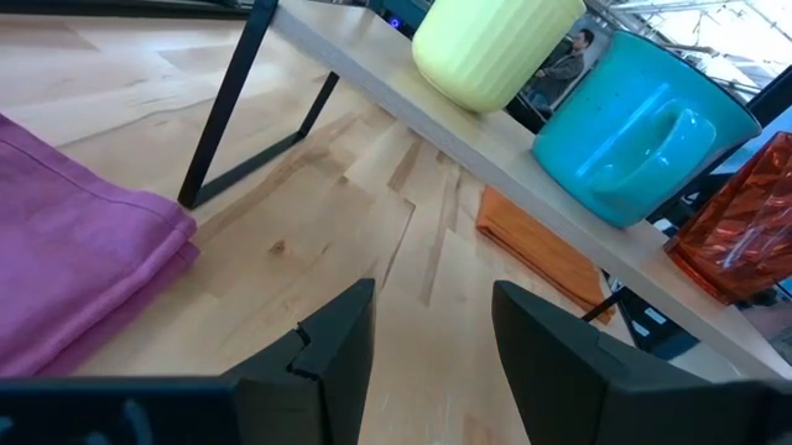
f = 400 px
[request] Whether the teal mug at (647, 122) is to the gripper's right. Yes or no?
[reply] Yes.
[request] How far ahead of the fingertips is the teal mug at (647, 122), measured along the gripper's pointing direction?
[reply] 190mm.
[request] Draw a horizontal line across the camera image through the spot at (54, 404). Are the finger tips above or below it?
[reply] Above.
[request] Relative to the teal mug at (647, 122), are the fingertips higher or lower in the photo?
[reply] Lower.
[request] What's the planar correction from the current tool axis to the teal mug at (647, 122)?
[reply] Right by 163mm, up by 29mm.
